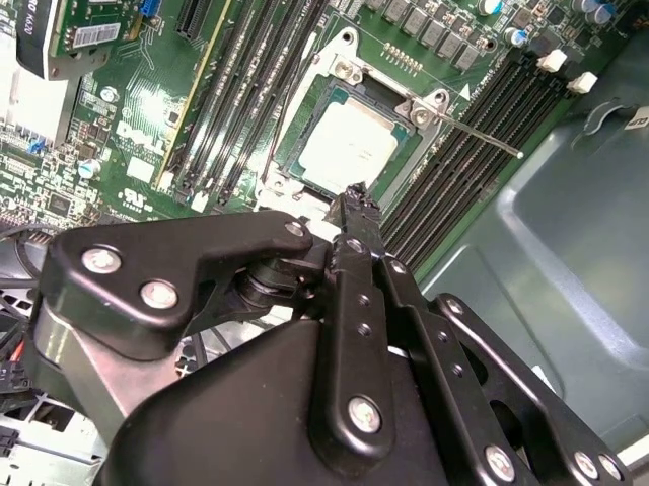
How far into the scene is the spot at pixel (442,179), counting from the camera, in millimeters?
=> 226mm
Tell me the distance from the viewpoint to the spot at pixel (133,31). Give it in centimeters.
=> 18cm
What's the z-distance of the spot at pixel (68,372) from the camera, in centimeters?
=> 7cm
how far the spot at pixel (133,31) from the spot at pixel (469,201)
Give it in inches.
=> 8in
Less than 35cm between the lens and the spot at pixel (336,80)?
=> yes
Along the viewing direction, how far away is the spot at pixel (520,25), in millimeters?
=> 188mm
